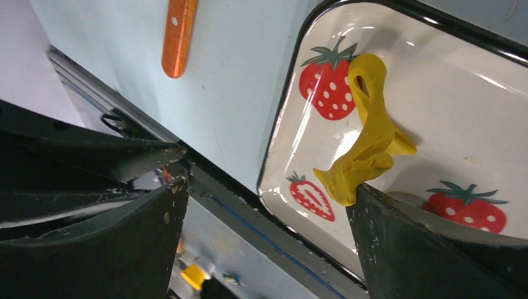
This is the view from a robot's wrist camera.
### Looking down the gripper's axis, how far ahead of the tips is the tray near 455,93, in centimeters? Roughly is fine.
4 centimeters

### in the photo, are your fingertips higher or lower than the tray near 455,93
lower

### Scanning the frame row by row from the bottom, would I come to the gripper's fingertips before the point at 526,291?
no

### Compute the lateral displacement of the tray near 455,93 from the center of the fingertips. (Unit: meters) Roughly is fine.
right: 0.11 meters

